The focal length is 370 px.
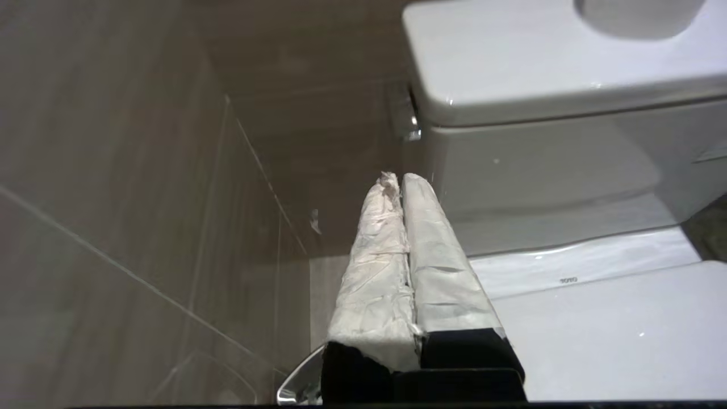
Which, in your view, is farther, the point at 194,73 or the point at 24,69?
the point at 194,73

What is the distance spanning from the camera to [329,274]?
1073 mm

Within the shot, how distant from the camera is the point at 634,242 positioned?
524mm

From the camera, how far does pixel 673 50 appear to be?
1.005 feet

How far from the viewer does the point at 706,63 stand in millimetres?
297

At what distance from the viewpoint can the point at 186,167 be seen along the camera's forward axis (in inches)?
17.71

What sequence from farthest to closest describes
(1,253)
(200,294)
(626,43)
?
1. (200,294)
2. (626,43)
3. (1,253)

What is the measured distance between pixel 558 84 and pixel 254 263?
53.6cm

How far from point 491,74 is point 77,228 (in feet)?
1.131

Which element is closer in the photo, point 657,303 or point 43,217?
point 43,217

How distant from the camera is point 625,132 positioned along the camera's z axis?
345 mm

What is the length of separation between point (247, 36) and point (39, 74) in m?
0.298

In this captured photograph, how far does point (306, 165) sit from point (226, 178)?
21.0 cm

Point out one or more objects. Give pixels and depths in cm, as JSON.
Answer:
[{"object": "cistern", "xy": [568, 113], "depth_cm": 31.6}]

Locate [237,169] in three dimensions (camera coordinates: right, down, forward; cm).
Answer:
(-21.5, -6.7, 62.5)

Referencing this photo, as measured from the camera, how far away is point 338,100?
2.038ft

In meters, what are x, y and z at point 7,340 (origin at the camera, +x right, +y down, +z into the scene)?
(-0.204, 0.075, 0.209)

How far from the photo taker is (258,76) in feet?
1.844
